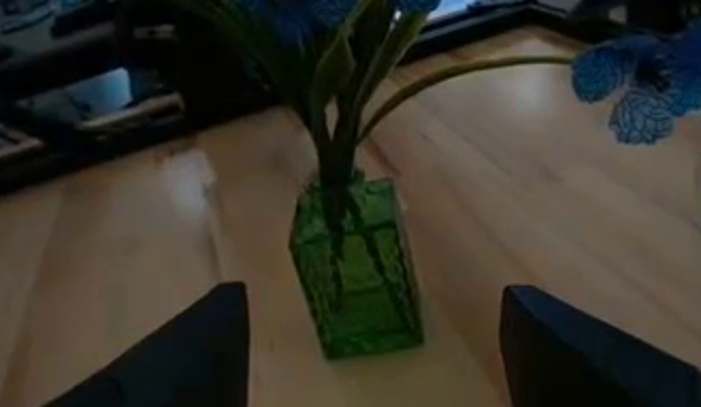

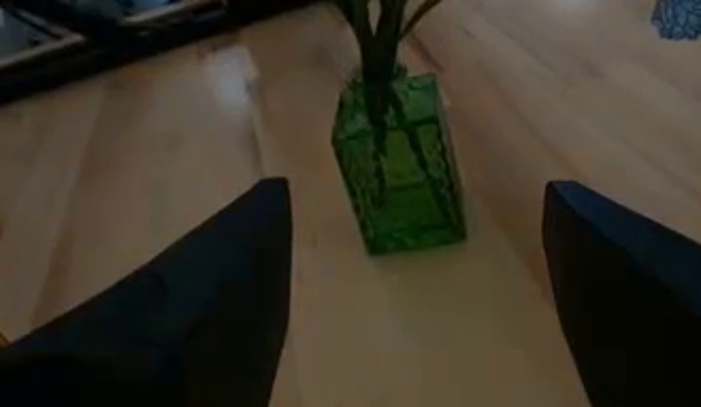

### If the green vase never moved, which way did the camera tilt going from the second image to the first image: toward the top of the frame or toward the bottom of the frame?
toward the top of the frame

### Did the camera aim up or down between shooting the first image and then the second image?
down

